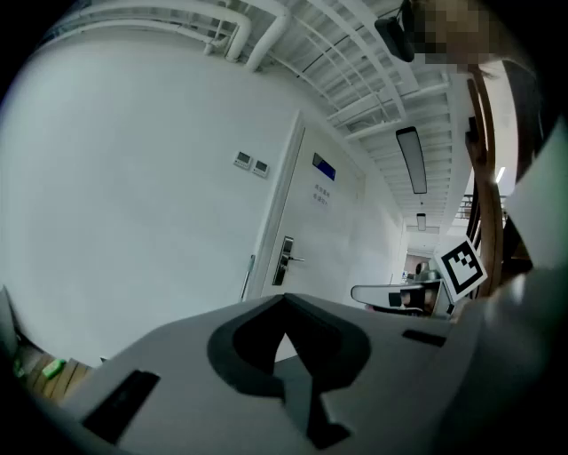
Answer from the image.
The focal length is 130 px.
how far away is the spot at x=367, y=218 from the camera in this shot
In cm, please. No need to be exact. Around 164 centimetres
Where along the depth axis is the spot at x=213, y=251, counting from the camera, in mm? Around 637 millimetres
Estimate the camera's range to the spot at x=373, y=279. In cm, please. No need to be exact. Around 198 centimetres
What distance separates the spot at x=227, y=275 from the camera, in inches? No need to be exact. Around 27 inches
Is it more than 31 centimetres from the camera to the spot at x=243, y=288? Yes
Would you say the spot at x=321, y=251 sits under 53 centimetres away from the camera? No
